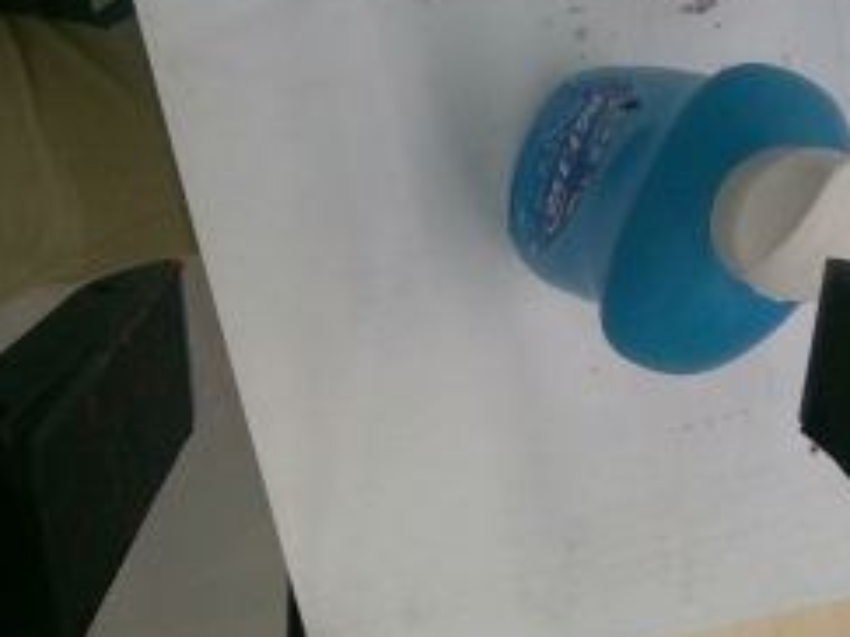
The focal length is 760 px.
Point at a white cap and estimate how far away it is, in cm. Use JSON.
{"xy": [806, 201], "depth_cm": 14.9}
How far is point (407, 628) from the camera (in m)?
0.383
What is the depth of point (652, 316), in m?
0.190
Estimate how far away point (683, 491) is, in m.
0.378
